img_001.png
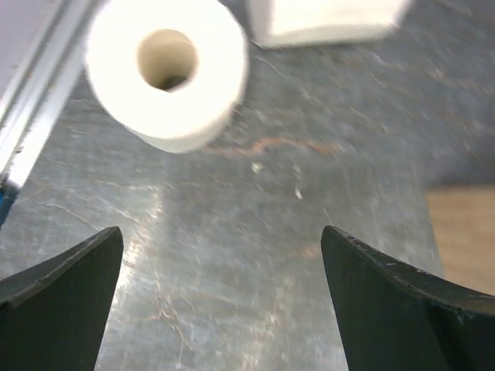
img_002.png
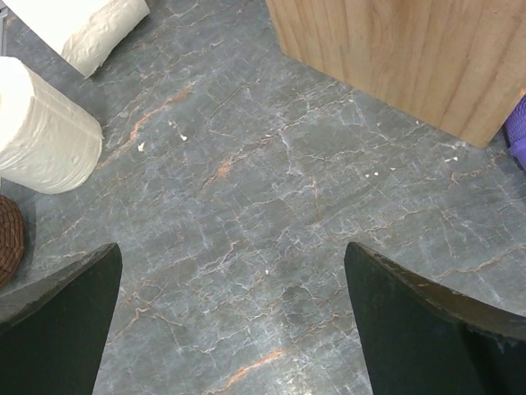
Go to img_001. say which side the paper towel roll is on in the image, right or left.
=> left
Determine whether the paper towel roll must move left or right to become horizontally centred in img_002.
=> right
